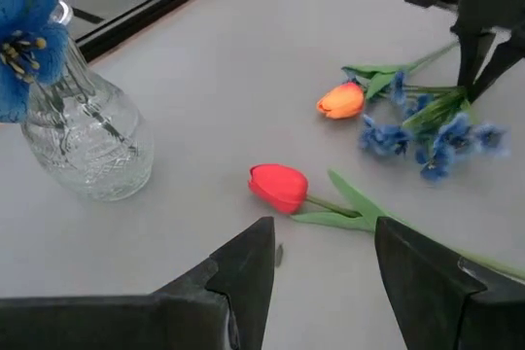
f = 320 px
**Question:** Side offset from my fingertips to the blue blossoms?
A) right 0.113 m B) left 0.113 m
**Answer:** A) right 0.113 m

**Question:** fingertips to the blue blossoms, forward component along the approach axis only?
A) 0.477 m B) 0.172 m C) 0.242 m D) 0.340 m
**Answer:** B) 0.172 m

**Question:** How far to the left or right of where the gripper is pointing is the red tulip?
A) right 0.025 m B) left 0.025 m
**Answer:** B) left 0.025 m

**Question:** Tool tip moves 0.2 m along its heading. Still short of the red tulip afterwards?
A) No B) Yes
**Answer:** A) No

